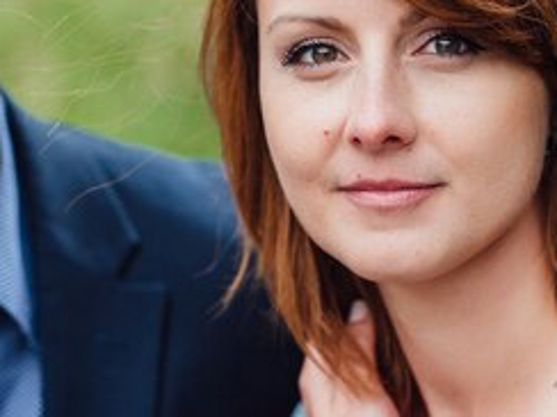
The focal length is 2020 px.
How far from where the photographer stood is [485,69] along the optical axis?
2275mm

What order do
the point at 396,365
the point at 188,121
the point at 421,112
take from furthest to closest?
the point at 188,121, the point at 396,365, the point at 421,112

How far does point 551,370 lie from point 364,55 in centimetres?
44

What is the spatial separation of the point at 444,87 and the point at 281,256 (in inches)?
21.2

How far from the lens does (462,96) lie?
2262 mm

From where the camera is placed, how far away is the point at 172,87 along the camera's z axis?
6.30 meters

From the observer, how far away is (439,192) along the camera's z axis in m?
2.28

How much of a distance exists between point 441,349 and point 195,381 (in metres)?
0.56

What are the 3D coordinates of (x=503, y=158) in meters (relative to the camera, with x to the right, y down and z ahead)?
(0.25, -0.06, 2.29)

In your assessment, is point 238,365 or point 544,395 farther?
point 238,365

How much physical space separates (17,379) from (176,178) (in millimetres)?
419

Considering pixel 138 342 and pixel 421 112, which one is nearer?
pixel 421 112

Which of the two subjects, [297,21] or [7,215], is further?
[7,215]

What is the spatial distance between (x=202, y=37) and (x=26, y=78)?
370cm

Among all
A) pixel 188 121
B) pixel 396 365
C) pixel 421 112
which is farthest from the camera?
pixel 188 121

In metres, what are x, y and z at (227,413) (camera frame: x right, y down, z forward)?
(-0.08, 0.30, 2.97)

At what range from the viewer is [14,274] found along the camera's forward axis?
301 centimetres

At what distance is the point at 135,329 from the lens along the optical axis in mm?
2973

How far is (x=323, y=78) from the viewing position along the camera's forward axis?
2.34 m

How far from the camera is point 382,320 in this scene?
2.70 meters

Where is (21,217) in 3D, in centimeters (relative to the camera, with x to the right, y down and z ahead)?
(-39, 1, 309)

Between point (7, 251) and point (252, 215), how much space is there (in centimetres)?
45

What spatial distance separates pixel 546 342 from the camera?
2411 mm
